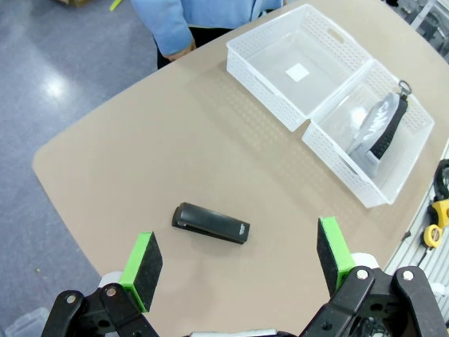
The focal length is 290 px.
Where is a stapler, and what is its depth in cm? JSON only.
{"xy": [210, 224], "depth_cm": 41.2}
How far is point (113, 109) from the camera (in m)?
0.52
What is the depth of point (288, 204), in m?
0.49
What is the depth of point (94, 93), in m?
1.58
